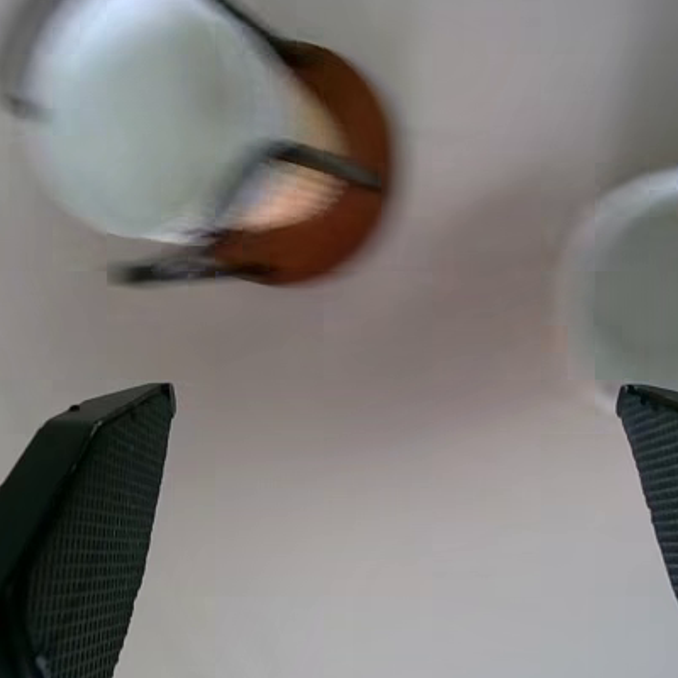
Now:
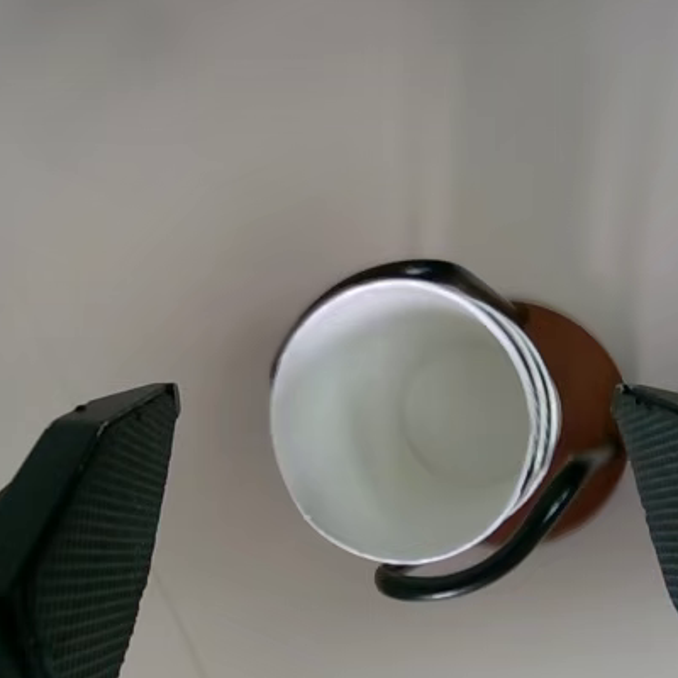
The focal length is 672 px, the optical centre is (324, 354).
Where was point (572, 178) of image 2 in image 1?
out of view
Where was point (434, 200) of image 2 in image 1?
out of view
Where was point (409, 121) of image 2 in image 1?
out of view
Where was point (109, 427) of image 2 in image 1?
on the gripper
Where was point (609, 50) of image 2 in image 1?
out of view
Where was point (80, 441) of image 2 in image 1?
on the gripper
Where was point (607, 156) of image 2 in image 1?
out of view
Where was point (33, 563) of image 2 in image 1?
on the gripper
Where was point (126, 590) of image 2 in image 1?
on the gripper
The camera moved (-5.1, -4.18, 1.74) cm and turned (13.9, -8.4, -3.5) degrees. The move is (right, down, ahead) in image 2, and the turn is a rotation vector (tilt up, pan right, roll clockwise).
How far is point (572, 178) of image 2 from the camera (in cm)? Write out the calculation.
In image 1: out of view, so can't triangulate
Estimated depth ~ 28.9 cm
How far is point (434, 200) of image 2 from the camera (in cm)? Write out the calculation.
In image 1: out of view, so can't triangulate
Estimated depth ~ 31.5 cm
